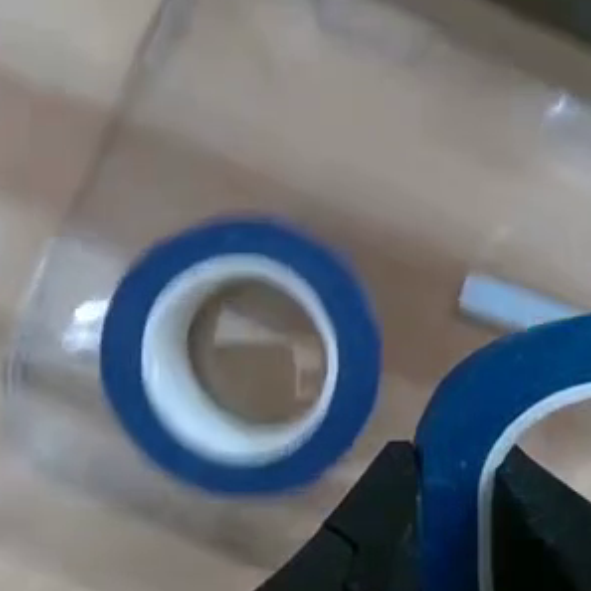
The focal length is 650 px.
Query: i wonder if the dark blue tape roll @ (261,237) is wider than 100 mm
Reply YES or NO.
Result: NO.
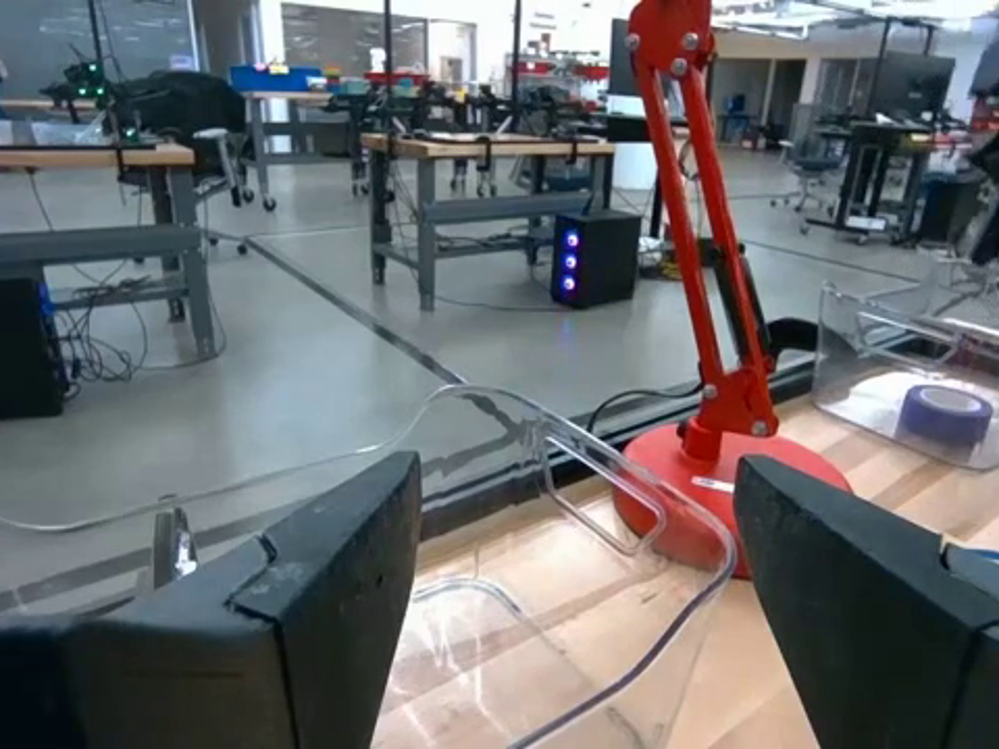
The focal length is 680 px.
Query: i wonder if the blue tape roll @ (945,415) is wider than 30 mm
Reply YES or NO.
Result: YES.
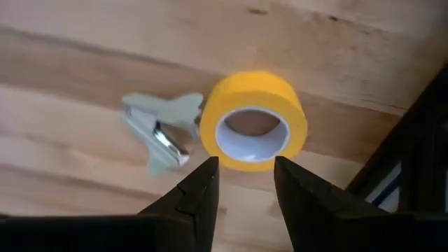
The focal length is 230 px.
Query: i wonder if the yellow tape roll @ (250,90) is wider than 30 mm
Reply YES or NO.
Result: YES.
